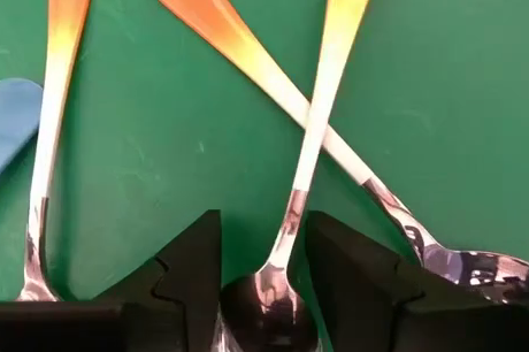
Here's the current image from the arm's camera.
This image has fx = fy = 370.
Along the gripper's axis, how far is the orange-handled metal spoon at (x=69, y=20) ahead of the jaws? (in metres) 0.031 m along the approach axis.
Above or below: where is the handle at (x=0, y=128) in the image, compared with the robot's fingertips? In the image, the handle at (x=0, y=128) is above the robot's fingertips.
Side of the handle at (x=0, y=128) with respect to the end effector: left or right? The answer is left.
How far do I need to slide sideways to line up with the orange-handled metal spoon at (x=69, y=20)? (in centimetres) It comes to 6.2 cm to the left.
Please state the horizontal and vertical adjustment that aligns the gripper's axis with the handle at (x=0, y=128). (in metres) Go 0.081 m to the left and 0.026 m up.
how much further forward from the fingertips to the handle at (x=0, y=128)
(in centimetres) Around 1.4 cm forward.
